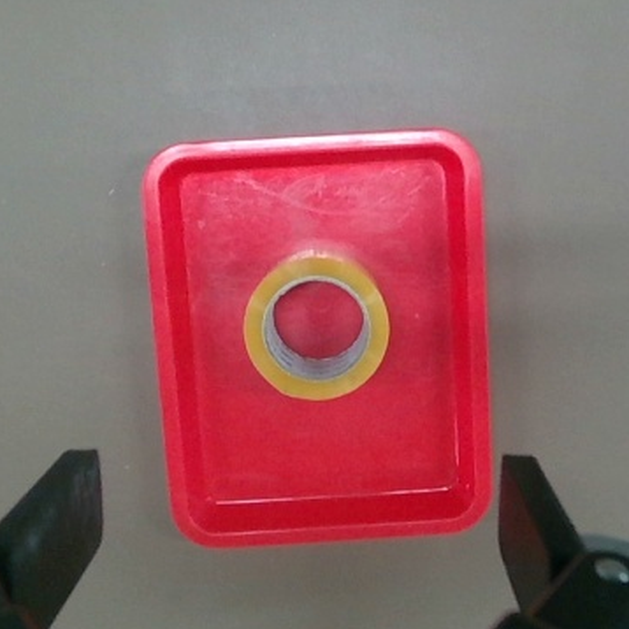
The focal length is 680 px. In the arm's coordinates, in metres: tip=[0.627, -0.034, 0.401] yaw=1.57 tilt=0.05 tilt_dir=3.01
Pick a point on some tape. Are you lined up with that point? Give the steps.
Tape: pixel (306, 378)
Spot straight below the gripper: (330, 271)
Offset right in the image ≈ -0.020 m
Offset up in the image ≈ -0.083 m
Image right, in the arm's axes = (cos(yaw), sin(yaw)) = (cos(1.57), sin(1.57)) = (0.001, 1.000)
Image up, in the arm's axes = (-sin(yaw), cos(yaw)) = (-1.000, 0.001)
Move = offset right * image right + offset up * image up = -0.020 * (0.001, 1.000) + (-0.083) * (-1.000, 0.001) = (0.083, -0.020) m
Goal = tip + move = (0.627, -0.034) + (0.083, -0.020) = (0.710, -0.054) m
Distance to move = sqrt(0.083^2 + (-0.020)^2) = 0.085 m
Lined up (within 0.02 m)? 0.085 >= 0.02, so no
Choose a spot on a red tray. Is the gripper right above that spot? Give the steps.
Red tray: pixel (376, 454)
Spot straight below the gripper: (330, 271)
Offset right in the image ≈ 0.036 m
Offset up in the image ≈ -0.165 m
Image right, in the arm's axes = (cos(yaw), sin(yaw)) = (cos(1.57), sin(1.57)) = (0.001, 1.000)
Image up, in the arm's axes = (-sin(yaw), cos(yaw)) = (-1.000, 0.001)
Move = offset right * image right + offset up * image up = 0.036 * (0.001, 1.000) + (-0.165) * (-1.000, 0.001) = (0.165, 0.036) m
Goal = tip + move = (0.627, -0.034) + (0.165, 0.036) = (0.792, 0.002) m
Distance to move = sqrt(0.165^2 + 0.036^2) = 0.169 m
Lined up (within 0.02 m)? 0.169 >= 0.02, so no
